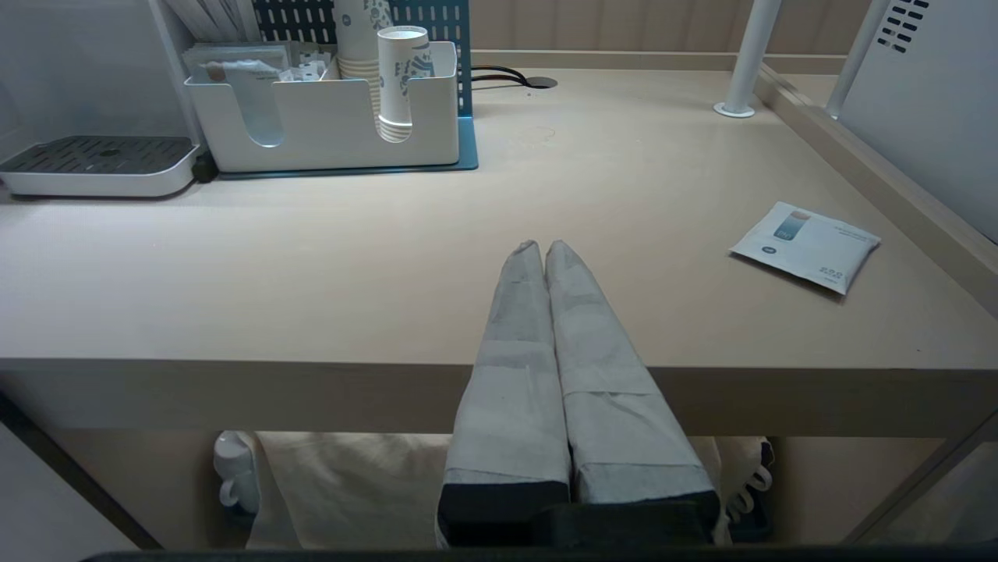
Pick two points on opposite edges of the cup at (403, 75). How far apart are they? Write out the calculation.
Actual span ≈ 5.7 cm
Edges: (380, 77), (434, 74)
Apparent span = √((434 − 380)² + (77 − 74)²) = 54 px
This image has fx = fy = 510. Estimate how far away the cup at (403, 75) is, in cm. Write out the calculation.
Distance from the camera = focal length × actual span / apparent span = 510 × 5.7 / 54 = 53.8 cm
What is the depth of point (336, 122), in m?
0.56
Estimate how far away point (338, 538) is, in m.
0.73
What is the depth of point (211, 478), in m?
0.70
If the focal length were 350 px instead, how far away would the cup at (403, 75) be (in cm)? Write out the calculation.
Distance from the camera = focal length × actual span / apparent span = 350 × 5.7 / 54 = 36.9 cm
